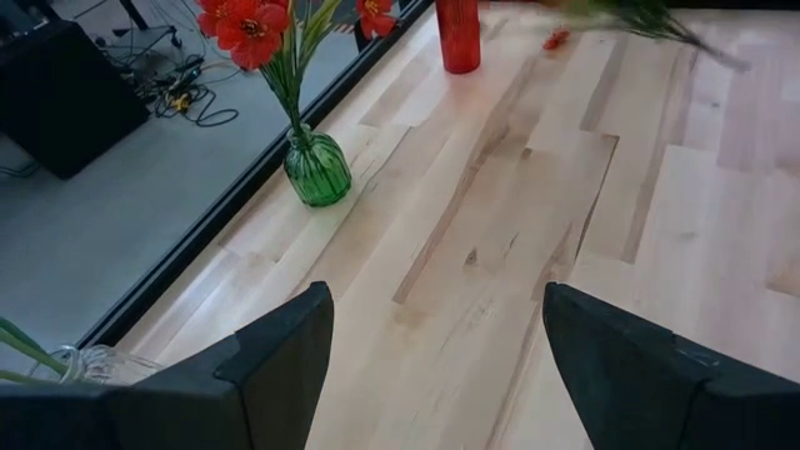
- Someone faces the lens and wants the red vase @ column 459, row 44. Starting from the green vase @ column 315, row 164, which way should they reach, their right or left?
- left
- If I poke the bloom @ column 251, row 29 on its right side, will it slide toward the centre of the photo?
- no
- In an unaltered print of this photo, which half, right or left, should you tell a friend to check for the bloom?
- left
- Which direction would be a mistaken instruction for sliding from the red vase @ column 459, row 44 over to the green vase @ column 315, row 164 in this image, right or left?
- right
